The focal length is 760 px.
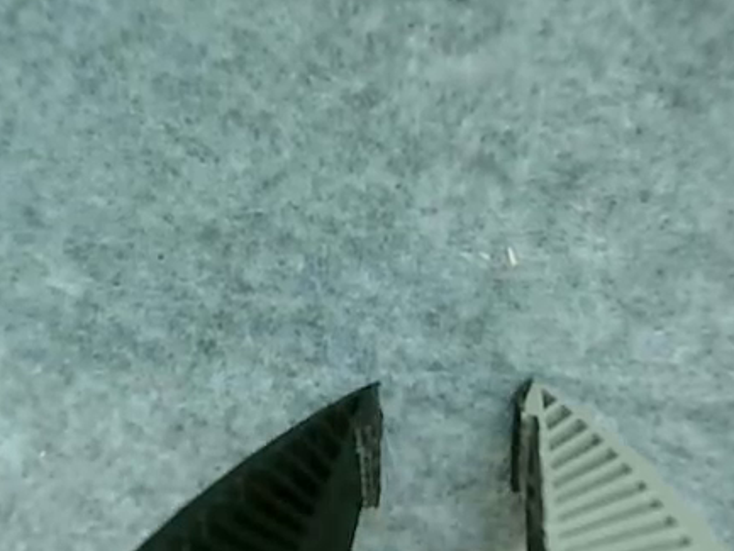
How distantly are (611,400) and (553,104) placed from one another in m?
0.05

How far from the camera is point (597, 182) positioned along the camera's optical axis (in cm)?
10.9

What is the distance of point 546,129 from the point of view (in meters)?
0.11

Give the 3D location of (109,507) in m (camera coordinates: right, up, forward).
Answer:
(-0.042, -0.038, 0.125)

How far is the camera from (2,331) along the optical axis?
0.389 feet

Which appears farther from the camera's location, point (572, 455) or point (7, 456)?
point (7, 456)

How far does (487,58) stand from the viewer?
0.10 meters

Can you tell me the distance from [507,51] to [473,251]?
0.092 ft

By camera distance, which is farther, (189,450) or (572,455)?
(189,450)

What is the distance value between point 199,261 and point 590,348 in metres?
0.06

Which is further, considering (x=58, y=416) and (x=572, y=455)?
(x=58, y=416)

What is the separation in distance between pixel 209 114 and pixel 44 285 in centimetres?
3.6

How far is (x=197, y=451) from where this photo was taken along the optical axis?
122 millimetres

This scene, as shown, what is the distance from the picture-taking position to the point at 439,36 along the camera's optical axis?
10.5 cm

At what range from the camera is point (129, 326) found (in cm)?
11.7

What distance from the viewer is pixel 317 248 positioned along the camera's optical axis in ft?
0.37

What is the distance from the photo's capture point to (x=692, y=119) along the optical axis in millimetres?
106

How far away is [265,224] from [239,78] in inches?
0.81

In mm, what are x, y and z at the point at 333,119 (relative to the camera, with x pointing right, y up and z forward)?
(-5, 22, 108)

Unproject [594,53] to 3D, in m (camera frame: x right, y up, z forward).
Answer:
(0.031, 0.030, 0.105)
